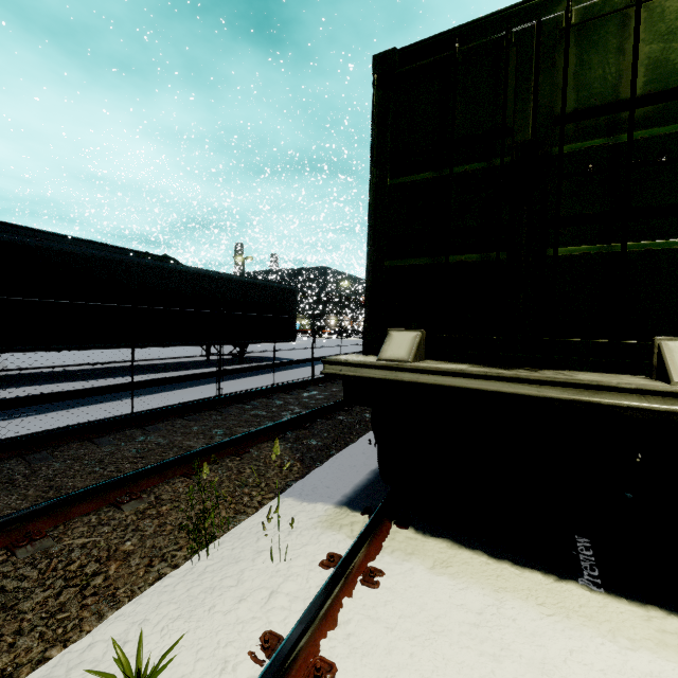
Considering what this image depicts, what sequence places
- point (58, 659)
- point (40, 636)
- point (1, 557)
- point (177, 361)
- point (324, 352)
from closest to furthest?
1. point (58, 659)
2. point (40, 636)
3. point (1, 557)
4. point (177, 361)
5. point (324, 352)

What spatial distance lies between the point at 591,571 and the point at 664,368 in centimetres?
157

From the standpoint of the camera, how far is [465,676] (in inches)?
64.4

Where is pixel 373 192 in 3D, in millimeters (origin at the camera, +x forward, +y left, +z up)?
(3029, -308, 1311)

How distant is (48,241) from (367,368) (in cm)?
1014

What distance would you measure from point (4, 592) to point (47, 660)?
635 millimetres

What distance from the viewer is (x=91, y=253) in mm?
9461

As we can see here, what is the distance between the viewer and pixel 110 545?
103 inches

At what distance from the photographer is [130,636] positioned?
187 cm

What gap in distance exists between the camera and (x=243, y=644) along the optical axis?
68.9 inches

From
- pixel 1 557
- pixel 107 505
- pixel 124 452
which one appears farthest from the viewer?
pixel 124 452

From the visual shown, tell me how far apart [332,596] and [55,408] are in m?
9.33

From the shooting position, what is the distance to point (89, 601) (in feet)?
7.10

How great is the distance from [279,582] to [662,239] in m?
3.28

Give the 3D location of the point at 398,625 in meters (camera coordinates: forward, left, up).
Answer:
(1.90, -0.34, -1.61)

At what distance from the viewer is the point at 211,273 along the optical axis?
12.9 m

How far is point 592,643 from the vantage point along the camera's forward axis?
183 centimetres

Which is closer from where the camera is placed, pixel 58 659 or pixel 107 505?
pixel 58 659

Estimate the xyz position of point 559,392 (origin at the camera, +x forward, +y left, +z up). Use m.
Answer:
(2.00, -1.30, -0.32)

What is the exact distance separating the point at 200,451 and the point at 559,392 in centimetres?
367

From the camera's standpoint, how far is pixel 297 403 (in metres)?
7.56

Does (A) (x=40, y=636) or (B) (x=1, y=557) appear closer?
(A) (x=40, y=636)

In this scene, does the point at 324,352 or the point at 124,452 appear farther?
the point at 324,352
